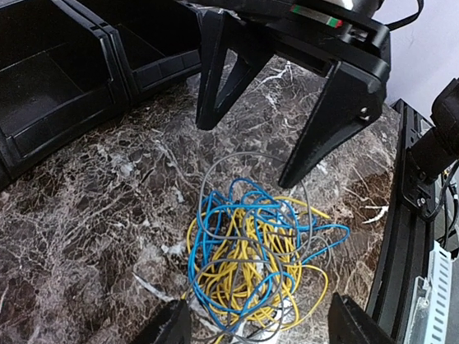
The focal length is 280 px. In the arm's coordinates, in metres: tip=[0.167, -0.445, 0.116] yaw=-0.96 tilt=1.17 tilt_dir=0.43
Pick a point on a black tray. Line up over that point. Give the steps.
Black tray: at (154, 30)
Where the gripper would land: (202, 335)
Gap right in the picture ≈ -0.109 m
Gap up in the picture ≈ 0.315 m
Picture right, in the arm's axes = (cos(yaw), sin(yaw)) = (cos(-0.96), sin(-0.96)) = (0.574, -0.819)
Picture up, in the arm's axes = (-sin(yaw), cos(yaw)) = (0.819, 0.574)
Move = gap right × picture right + gap up × picture up = -0.109 × (0.574, -0.819) + 0.315 × (0.819, 0.574) = (0.195, 0.270) m
Target = tip + move = (0.167, -0.445) + (0.195, 0.270) = (0.362, -0.175) m
Length of the move = √(0.195² + 0.270²) = 0.333 m
Lined up before moving (within 0.02 m)? 0.333 ≥ 0.02, so no
